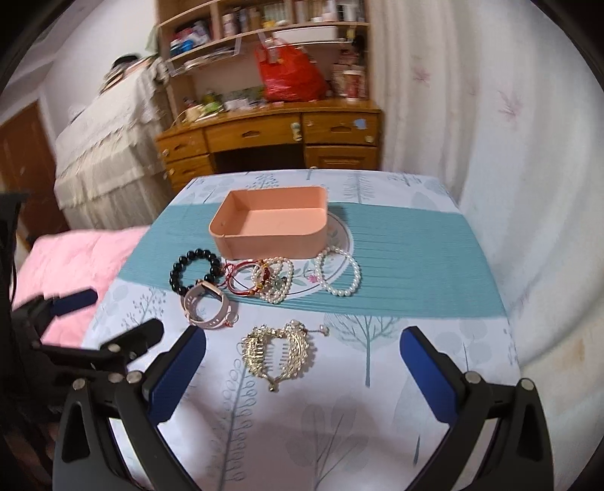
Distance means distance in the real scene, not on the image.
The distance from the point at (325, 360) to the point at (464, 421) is 20 cm.
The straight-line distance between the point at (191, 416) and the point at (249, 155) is 128 cm.
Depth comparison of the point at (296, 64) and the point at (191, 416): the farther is the point at (296, 64).
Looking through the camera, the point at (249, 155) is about 120 cm away.
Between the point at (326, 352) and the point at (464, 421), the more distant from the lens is the point at (326, 352).
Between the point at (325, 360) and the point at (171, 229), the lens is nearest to the point at (325, 360).
